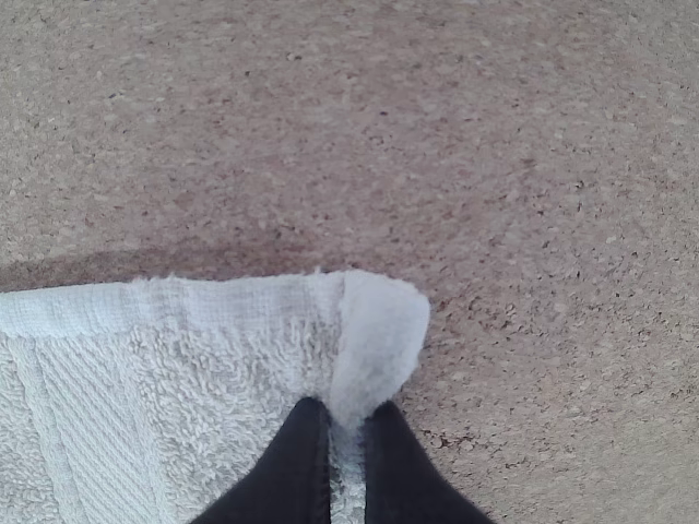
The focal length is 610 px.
the spot at pixel 429,355 camera range = 4.1 in
the pinched cloth located at 377,329 z-depth = 3.8 in
the spot at pixel 466,284 depth from viewpoint = 3.9 in
the spot at pixel 544,330 camera range = 4.0 in
depth at the spot at pixel 25,119 = 3.6 in
